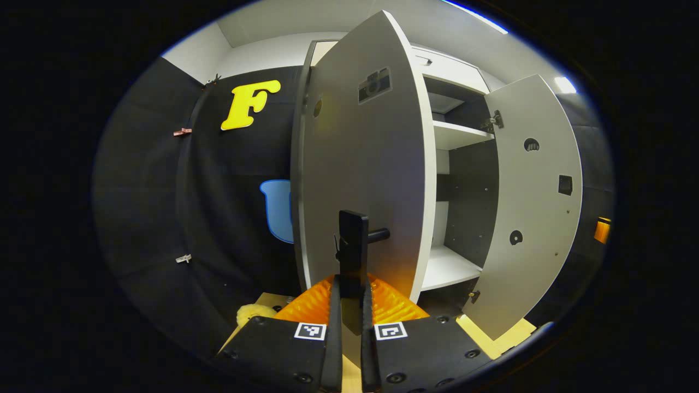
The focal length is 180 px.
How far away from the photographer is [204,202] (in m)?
0.455

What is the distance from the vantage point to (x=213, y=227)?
0.470 meters

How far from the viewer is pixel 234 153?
0.452 m

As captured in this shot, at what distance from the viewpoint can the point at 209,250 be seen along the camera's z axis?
47.4 centimetres

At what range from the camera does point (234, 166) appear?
0.459 meters

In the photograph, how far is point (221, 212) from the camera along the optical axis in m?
0.472

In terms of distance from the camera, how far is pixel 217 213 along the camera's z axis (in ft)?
1.541

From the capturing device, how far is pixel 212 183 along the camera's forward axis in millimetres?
452
